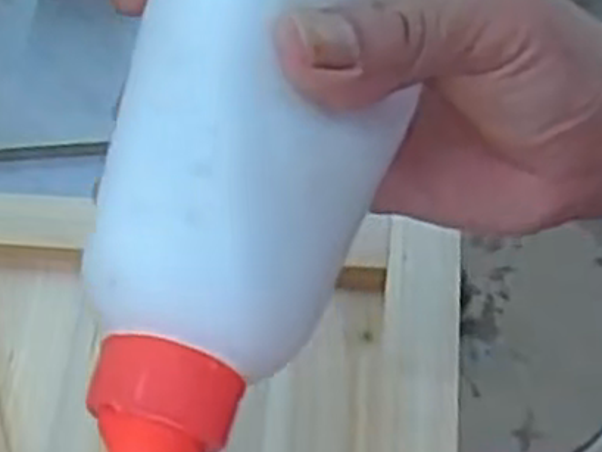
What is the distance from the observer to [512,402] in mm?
851

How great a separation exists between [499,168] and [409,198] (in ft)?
0.080

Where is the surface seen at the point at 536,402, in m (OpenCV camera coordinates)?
(0.178, 0.135, 0.854)

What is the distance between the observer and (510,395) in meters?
0.850

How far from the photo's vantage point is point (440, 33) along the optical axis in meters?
0.224

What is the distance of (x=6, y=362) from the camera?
398 mm

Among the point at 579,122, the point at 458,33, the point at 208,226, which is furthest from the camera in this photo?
the point at 579,122

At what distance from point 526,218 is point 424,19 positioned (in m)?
0.077

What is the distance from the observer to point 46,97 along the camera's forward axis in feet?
1.624

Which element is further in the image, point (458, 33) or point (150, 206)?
point (458, 33)

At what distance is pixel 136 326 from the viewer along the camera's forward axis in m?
0.201

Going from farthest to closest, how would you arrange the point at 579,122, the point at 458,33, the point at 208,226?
the point at 579,122 → the point at 458,33 → the point at 208,226

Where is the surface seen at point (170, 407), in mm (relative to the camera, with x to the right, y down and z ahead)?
(-24, 34, 198)

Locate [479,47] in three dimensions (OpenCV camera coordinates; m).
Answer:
(0.037, -0.038, 0.230)

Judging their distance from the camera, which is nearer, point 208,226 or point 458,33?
point 208,226

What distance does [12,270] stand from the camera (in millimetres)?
423

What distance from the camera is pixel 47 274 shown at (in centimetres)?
42.4

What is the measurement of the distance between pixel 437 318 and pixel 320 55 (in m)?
0.200

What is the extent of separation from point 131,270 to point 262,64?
49mm

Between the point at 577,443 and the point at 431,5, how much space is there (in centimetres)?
68.7

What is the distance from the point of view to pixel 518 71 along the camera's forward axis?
0.237 metres

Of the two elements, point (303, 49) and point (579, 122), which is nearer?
point (303, 49)

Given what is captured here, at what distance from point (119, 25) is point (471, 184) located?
0.979 feet
